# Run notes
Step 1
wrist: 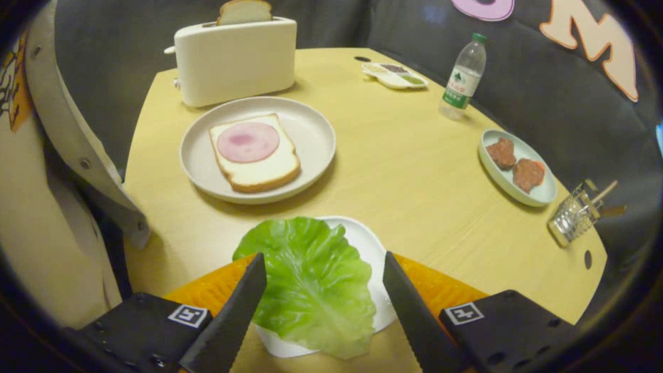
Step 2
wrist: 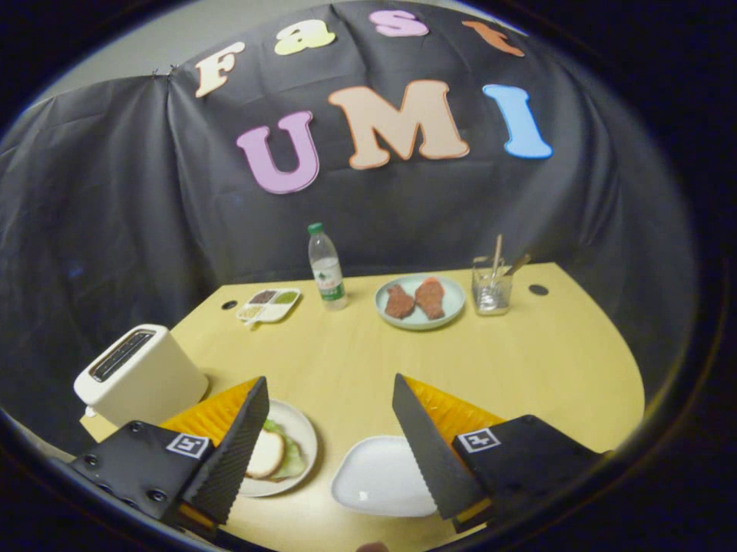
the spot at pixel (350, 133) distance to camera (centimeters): 62
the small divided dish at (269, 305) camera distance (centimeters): 61
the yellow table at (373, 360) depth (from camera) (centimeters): 42
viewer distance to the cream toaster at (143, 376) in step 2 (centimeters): 22
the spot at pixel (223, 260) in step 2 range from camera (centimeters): 87
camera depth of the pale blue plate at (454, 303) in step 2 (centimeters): 53
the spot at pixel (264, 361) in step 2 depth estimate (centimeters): 43
